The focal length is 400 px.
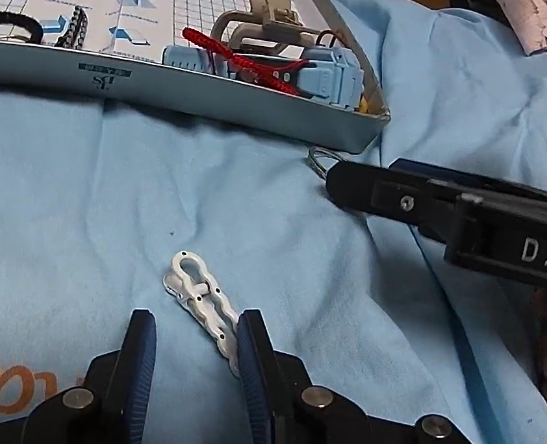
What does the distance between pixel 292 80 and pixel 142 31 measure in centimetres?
9.4

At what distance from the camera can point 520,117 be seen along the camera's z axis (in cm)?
24.8

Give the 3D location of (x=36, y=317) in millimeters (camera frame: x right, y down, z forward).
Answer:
(-62, 26, 92)

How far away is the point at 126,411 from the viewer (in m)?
0.068

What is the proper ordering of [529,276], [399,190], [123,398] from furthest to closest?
1. [399,190]
2. [529,276]
3. [123,398]

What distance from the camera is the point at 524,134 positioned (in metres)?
0.226

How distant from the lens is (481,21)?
1.372 ft

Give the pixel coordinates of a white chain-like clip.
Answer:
[203, 300]

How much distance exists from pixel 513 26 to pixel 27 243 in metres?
0.507

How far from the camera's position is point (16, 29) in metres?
0.165

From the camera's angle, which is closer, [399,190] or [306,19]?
[399,190]

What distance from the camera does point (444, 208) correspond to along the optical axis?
5.15 inches

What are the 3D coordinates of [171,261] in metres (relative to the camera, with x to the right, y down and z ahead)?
(-0.032, 0.013, 0.125)

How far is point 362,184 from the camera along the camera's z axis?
163 mm

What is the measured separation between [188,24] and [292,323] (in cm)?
19.9

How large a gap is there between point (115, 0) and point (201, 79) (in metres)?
0.114

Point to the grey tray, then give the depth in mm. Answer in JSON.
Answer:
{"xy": [99, 80], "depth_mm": 157}

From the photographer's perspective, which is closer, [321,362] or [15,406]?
[15,406]

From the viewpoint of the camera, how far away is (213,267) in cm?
13.2
